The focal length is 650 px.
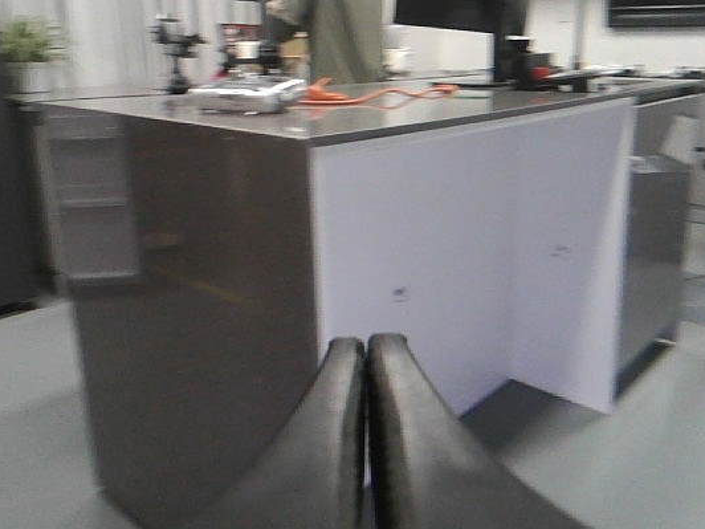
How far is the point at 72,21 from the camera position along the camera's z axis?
10.283ft

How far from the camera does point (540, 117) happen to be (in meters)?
1.223

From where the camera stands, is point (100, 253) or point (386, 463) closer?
point (386, 463)

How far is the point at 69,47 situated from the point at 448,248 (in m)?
2.422

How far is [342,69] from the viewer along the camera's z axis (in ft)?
7.165

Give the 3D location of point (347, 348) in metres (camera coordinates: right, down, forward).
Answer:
(-0.001, 0.014, 0.115)

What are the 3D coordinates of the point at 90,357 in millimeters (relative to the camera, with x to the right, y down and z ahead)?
(-565, 199, 1451)

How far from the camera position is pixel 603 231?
5.801 feet

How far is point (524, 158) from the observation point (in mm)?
1851

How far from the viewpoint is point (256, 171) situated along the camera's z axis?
2.999 feet

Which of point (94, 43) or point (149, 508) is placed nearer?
point (149, 508)

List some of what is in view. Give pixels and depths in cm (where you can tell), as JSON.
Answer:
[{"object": "potted plant", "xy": [28, 44], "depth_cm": 272.7}, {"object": "orange cable", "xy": [379, 92]}, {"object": "person", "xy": [338, 7], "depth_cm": 211.2}, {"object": "tap", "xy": [581, 24]}]

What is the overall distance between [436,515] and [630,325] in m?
2.006

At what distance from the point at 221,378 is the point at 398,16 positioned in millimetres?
967

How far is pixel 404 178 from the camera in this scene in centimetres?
142.2

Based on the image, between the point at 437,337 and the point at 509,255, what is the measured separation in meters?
0.400

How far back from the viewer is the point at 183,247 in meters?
1.088

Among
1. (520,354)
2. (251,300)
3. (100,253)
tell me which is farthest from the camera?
(520,354)
